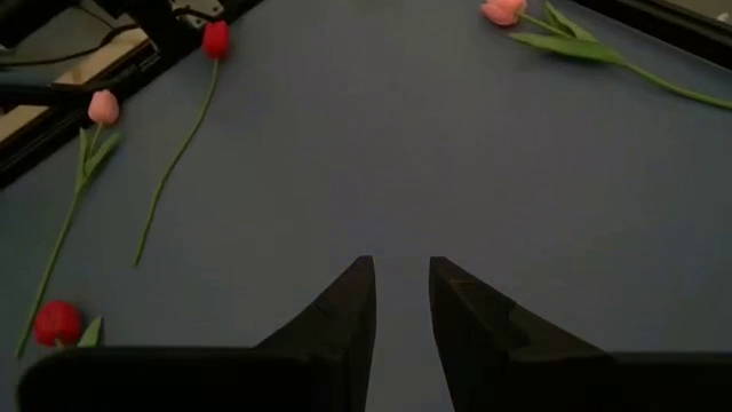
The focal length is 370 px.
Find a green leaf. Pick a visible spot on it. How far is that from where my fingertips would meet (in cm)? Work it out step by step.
Where the fingertips would meet: at (405, 271), depth ≈ 10.9 cm
Green leaf: at (590, 50), depth ≈ 33.7 cm
Forward = object depth - fingertip depth = 33.7 - 10.9 = 22.8 cm
Right of the fingertips ≈ 19.2 cm
Down from the fingertips ≈ -16.2 cm
Straight-line distance = sqrt(forward^2 + right^2 + down^2) = sqrt(22.8^2 + 19.2^2 + (-16.2)^2) = 33.9 cm
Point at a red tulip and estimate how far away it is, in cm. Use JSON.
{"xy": [217, 29], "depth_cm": 48.0}
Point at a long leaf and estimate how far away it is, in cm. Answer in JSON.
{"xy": [561, 22], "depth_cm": 35.9}
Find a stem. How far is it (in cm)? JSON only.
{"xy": [214, 76], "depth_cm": 49.2}
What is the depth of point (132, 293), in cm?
37.1
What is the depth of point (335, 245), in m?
0.333
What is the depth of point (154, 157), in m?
0.456
